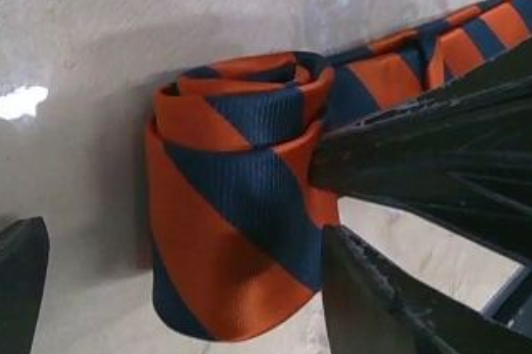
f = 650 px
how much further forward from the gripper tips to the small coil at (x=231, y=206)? The along-axis distance from the fingertips to the small coil at (x=231, y=206) works out to 0.7cm.
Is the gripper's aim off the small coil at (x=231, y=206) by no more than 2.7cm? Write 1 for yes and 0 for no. 1
